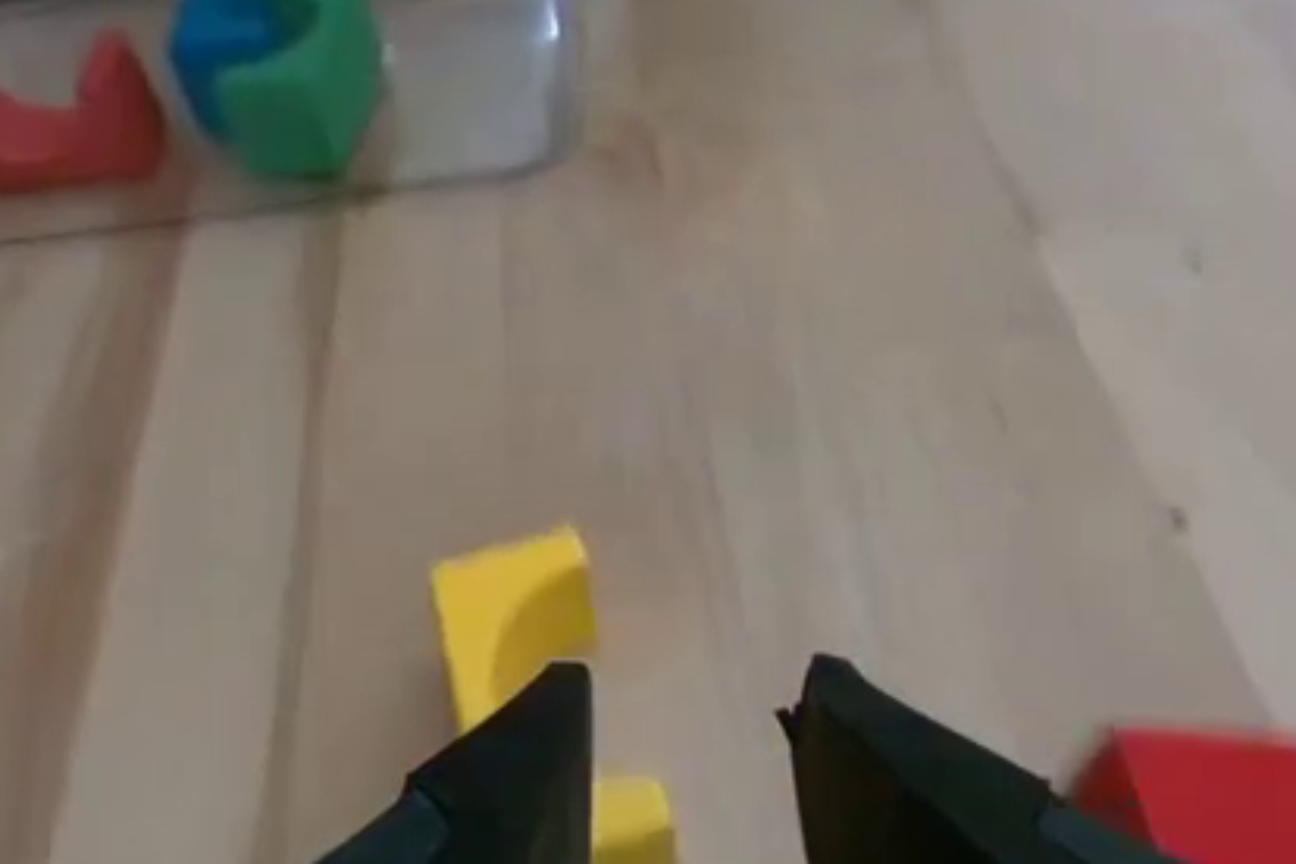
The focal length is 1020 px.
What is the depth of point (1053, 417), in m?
0.234
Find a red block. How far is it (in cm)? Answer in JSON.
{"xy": [14, 145], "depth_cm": 31.2}
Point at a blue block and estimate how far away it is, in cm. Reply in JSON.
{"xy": [230, 32], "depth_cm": 30.1}
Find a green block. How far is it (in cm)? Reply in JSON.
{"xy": [298, 98], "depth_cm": 29.0}
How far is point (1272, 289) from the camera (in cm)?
25.1
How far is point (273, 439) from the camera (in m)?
0.253
